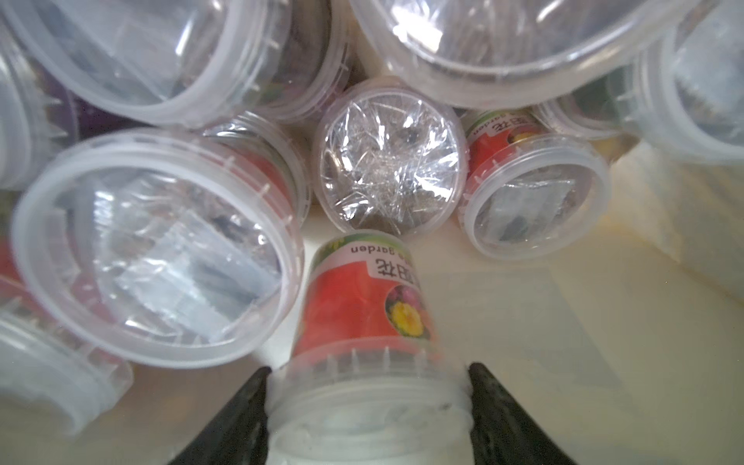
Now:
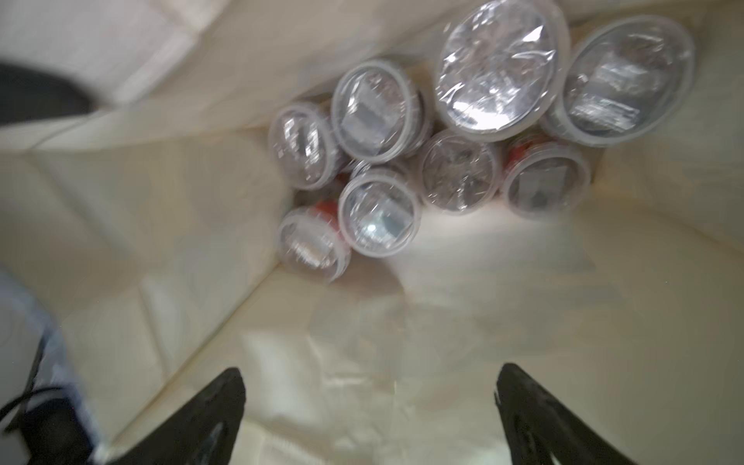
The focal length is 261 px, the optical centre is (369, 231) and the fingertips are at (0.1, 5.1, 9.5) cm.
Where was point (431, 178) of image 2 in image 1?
[341, 175]
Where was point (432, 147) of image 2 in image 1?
[344, 113]
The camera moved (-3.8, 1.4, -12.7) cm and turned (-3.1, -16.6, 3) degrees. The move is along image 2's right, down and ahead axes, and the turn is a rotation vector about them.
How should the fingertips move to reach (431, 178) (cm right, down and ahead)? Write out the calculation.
Same point in image 1: (341, 175)
Lens distortion: small, but non-square pixels can throw off triangulation
Depth by eye ≈ 26.0 cm
Right of the camera ≈ 6.2 cm
Down from the camera ≈ -5.0 cm
Offset = (right, down, depth) − fingertips = (6.2, -5.0, 26.0) − (0.1, 5.1, 9.5) = (6.1, -10.1, 16.5) cm
Would the fingertips close on that exact spot? no
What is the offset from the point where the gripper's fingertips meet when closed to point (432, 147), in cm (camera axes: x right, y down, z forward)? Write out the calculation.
Same point in image 1: (344, 113)
Lens distortion: small
With the camera's turn undone = (344, 113) rotated by (3.1, 16.6, -3) degrees = (414, 94)
Shift in y = 94 − 147 = -53 px
Pixels from centre = 94 − 231 = -137 px
Depth = (focal length × move down − pixels from centre × move ahead) / shift = (261 × 1.4 − (-137) × (-12.7)) / (-53) = (365.4 − 1739.9) / (-53) = -1374.5 / (-53) = 25.9 cm
Right of the camera ≈ 6.2 cm
Down from the camera ≈ -7.8 cm
Offset = (right, down, depth) − fingertips = (6.2, -7.8, 25.9) − (0.1, 5.1, 9.5) = (6.1, -12.9, 16.4) cm
Would the fingertips close on that exact spot? no
